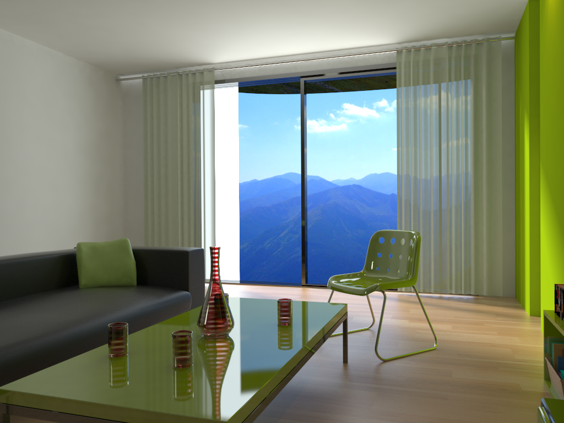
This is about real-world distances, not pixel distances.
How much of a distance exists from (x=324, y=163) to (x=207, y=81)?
624 cm

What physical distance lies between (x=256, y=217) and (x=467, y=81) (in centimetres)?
741

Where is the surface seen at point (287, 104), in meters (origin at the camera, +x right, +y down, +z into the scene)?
(0.13, -2.58, 11.85)

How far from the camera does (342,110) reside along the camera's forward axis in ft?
38.3

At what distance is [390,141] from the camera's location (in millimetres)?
11392

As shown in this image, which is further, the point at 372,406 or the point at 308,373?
the point at 308,373

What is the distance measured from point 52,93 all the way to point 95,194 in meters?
1.25

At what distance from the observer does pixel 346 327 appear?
2872 millimetres

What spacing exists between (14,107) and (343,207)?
8.09 metres

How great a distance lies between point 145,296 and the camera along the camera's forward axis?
3.10 meters

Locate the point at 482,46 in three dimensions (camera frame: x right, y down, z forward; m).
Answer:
(2.01, -1.65, 4.89)

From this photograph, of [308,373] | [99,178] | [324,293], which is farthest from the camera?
[99,178]

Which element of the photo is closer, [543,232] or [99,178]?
[543,232]

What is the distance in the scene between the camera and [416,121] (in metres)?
5.11

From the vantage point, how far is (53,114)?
5.24 metres

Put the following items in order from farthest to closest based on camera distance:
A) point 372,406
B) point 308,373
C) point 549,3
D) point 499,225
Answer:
point 499,225 > point 549,3 > point 308,373 > point 372,406

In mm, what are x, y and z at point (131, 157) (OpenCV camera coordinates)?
(-1962, -707, 6362)

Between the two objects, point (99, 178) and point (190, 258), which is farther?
point (99, 178)

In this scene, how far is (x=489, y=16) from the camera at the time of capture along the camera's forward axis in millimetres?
4408

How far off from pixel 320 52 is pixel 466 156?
76.0 inches

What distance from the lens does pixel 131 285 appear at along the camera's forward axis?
3450mm

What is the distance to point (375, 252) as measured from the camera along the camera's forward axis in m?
3.51

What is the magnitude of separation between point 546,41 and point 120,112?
4904 mm
